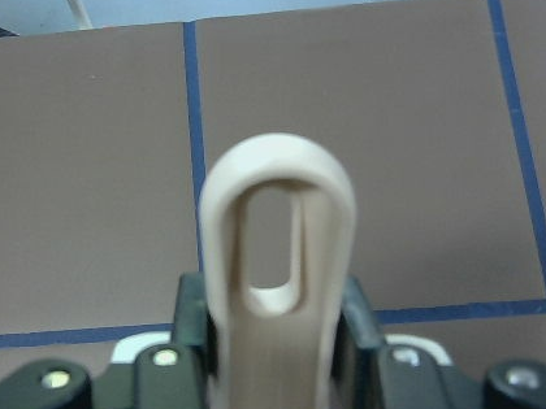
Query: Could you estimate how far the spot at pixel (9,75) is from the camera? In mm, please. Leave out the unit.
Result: 452
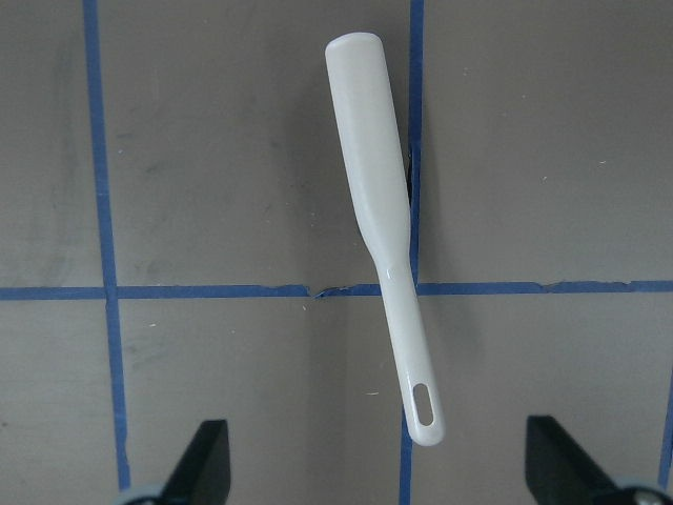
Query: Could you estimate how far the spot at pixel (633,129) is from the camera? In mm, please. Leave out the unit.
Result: 384
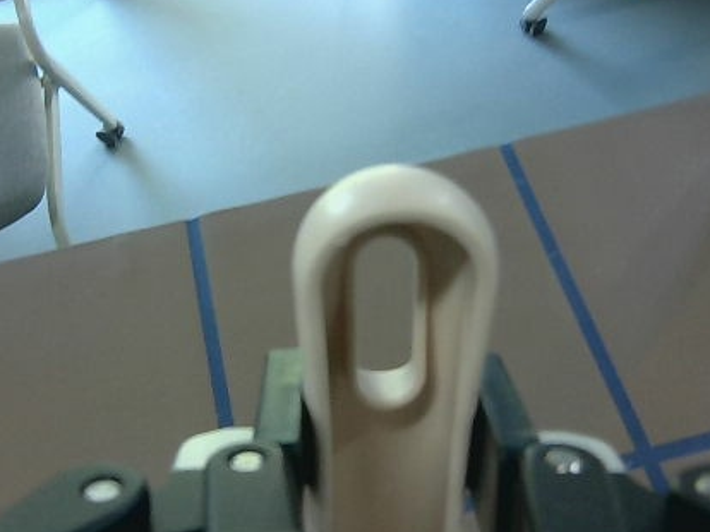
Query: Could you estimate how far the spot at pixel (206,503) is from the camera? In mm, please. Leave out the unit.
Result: 101
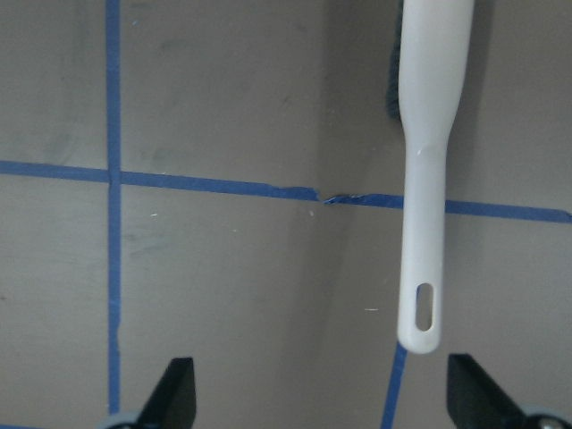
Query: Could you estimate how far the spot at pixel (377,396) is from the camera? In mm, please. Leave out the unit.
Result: 355
